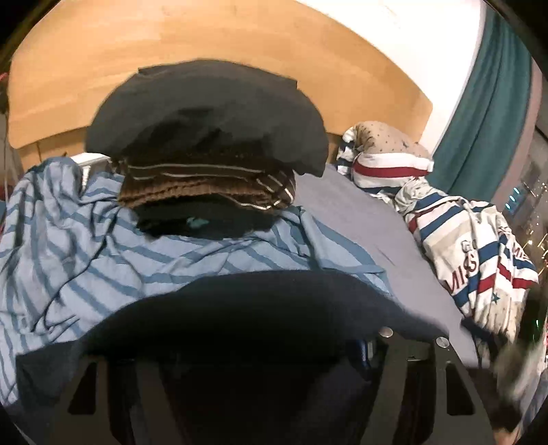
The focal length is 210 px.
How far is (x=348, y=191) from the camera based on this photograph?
533 millimetres

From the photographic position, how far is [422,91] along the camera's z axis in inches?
17.51

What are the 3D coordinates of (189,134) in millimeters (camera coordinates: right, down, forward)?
(-77, -94, 173)

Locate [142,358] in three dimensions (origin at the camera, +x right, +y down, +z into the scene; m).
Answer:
(-0.046, 0.045, 0.056)

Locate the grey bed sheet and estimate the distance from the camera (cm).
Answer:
[360,233], 42.9 cm

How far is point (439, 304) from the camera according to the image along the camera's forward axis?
1.184 feet

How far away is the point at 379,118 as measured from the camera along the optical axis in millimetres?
520

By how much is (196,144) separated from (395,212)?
0.592 metres

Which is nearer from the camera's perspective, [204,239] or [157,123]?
[157,123]

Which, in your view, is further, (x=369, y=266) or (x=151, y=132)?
(x=369, y=266)

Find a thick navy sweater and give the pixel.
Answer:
[240,308]

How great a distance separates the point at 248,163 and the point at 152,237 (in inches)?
6.74

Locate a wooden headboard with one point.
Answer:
[240, 41]

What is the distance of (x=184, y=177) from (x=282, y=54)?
316 mm

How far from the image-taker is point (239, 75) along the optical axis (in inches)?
7.40

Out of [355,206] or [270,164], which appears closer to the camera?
[270,164]

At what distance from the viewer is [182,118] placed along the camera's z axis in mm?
161

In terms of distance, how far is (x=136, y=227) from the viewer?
25.0 centimetres

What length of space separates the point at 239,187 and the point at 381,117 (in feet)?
1.822

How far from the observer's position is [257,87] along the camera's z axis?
0.624ft

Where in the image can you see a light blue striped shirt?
[86,246]

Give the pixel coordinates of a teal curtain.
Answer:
(490, 103)
